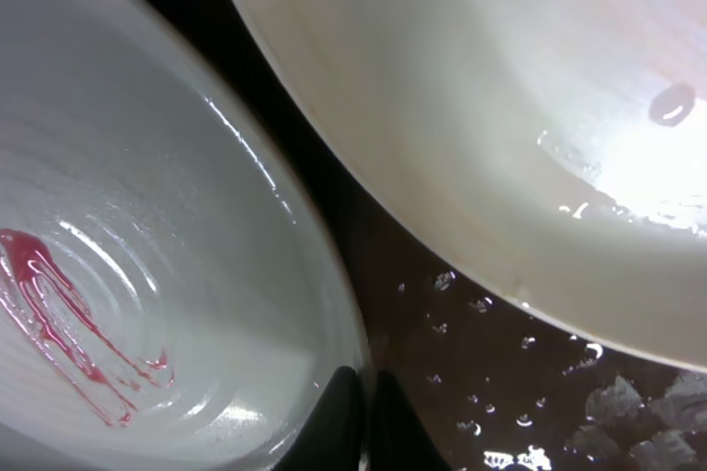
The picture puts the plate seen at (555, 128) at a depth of 7.8 cm.
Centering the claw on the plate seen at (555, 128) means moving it 3.5 cm right and 5.6 cm up.
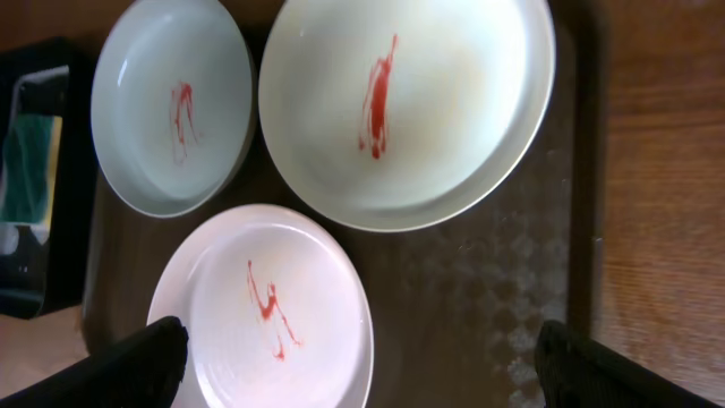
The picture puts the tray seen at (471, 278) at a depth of 22.3 cm.
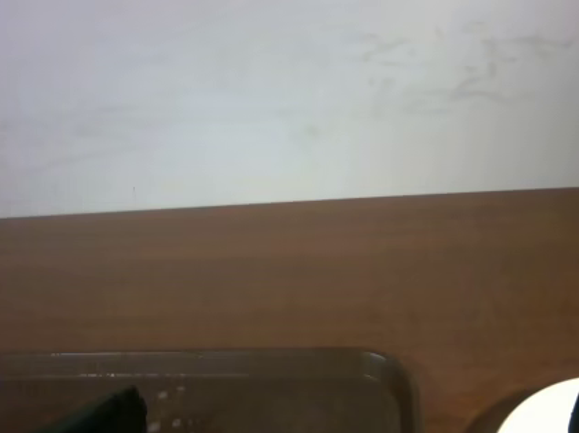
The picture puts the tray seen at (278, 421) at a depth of 30.5 cm.
